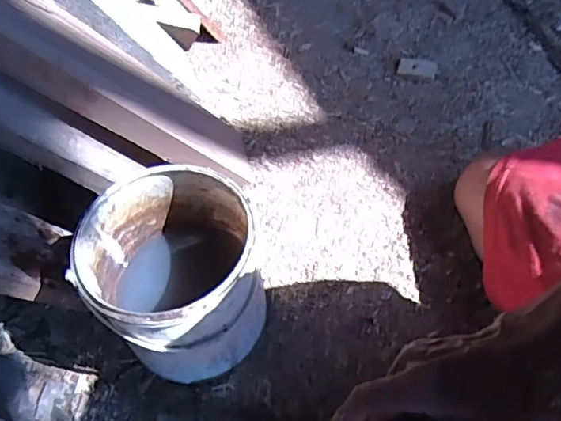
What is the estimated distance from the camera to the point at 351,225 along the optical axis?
75.5 centimetres

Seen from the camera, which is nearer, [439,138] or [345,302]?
[345,302]

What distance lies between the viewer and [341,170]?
799 mm

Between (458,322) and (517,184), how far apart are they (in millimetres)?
183

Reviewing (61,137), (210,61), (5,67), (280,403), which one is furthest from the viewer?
(210,61)

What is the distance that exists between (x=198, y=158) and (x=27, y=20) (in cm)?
24.8

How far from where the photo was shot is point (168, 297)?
26.14 inches

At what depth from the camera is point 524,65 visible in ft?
3.012

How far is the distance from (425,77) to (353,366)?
0.502 meters

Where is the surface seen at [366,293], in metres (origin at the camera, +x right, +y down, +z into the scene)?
(0.112, 0.108, 0.700)

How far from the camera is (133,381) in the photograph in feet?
2.114

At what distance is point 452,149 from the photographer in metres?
0.825

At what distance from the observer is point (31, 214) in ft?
2.157

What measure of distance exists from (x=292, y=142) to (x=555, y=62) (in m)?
0.479

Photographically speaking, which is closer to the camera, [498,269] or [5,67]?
[5,67]

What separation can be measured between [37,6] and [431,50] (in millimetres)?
651

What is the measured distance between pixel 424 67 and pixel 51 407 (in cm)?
74.4

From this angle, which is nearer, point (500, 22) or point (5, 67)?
point (5, 67)

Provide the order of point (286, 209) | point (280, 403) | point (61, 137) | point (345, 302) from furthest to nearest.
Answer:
point (286, 209)
point (345, 302)
point (280, 403)
point (61, 137)

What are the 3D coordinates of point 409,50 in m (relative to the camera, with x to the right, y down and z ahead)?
(0.223, -0.277, 0.936)

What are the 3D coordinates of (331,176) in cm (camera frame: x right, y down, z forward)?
(7.5, -4.9, 79.3)

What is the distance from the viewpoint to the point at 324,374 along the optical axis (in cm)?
64.0

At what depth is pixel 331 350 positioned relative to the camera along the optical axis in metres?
0.657
